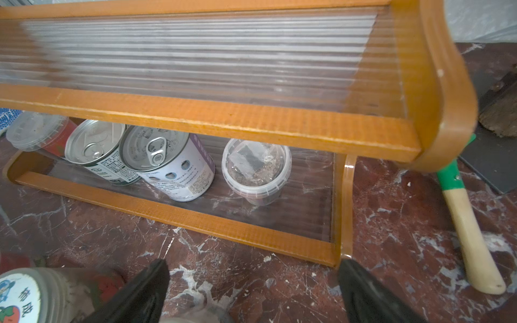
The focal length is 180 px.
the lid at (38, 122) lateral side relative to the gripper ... left
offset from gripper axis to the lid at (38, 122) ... left 301 mm, up 22 mm
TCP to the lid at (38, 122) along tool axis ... 185 mm
